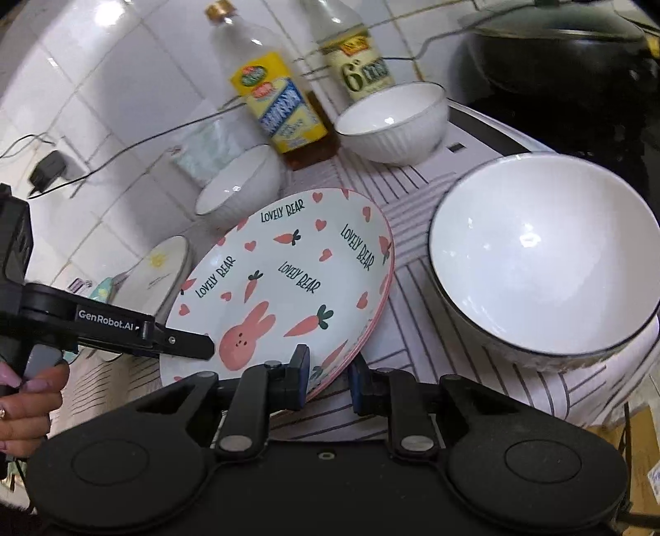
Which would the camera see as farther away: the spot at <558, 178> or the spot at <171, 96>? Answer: The spot at <171, 96>.
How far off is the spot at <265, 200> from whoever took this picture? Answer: 12.8 inches.
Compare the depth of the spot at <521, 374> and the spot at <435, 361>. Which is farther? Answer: The spot at <435, 361>.
